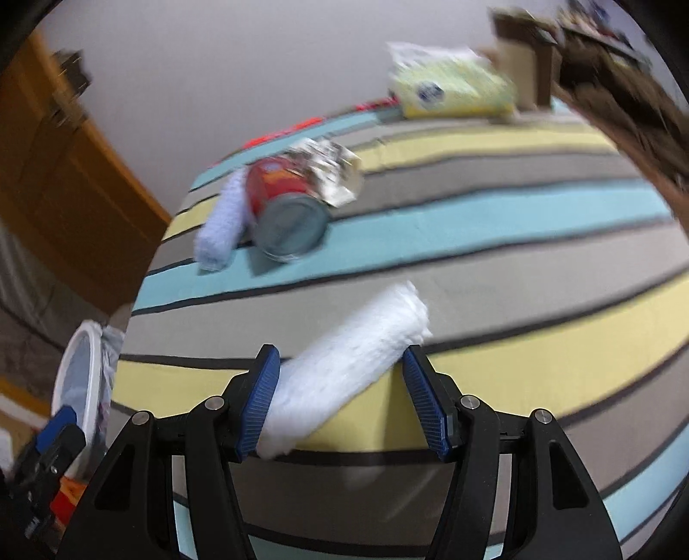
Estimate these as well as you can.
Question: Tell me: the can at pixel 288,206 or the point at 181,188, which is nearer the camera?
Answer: the can at pixel 288,206

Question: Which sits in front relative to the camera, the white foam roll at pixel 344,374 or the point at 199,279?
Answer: the white foam roll at pixel 344,374

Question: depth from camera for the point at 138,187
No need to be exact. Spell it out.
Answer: sixty-two centimetres

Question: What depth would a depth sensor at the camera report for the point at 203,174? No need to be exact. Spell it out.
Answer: thirty-six centimetres

